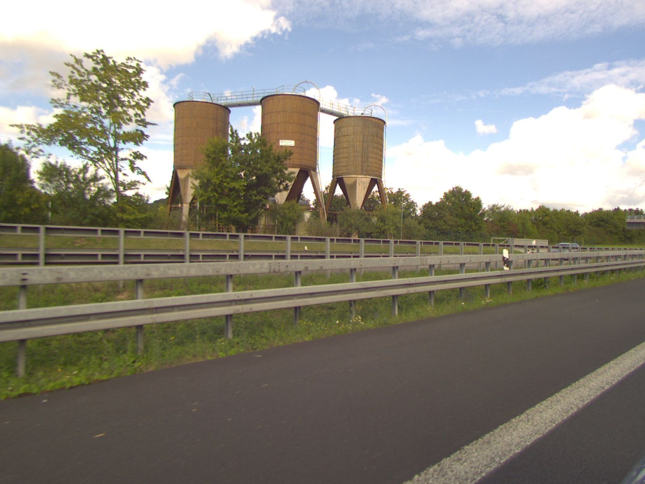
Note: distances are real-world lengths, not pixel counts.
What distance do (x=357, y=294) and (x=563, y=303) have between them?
5.93 meters

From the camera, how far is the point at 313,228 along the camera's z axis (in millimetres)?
33904

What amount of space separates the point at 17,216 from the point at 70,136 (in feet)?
25.4

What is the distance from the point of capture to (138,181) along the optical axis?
24625mm

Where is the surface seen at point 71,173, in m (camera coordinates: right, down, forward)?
(-13.32, -3.51, 22.55)

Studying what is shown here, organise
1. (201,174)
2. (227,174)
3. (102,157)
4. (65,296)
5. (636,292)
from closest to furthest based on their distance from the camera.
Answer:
(65,296) < (636,292) < (102,157) < (227,174) < (201,174)

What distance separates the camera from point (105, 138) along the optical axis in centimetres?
2137

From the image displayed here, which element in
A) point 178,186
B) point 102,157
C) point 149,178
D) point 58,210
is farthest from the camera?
point 178,186

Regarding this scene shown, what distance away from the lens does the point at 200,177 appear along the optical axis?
2729 cm

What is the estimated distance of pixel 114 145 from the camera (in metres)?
23.9

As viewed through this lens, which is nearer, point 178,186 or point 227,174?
point 227,174

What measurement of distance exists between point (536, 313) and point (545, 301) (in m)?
2.21

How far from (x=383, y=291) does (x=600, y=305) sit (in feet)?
18.9

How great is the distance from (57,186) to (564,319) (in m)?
24.1

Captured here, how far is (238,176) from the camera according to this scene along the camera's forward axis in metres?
27.5

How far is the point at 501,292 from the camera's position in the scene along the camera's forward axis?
12435 millimetres

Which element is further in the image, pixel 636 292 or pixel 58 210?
pixel 58 210

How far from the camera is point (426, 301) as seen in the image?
1021 centimetres

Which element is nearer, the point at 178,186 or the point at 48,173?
the point at 48,173

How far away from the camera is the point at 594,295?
12048 millimetres

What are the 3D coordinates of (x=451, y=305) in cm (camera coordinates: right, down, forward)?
(309, 146, 1024)

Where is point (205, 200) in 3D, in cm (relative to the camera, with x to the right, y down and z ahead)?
(-747, -253, 2721)

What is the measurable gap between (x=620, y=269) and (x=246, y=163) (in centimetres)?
2101
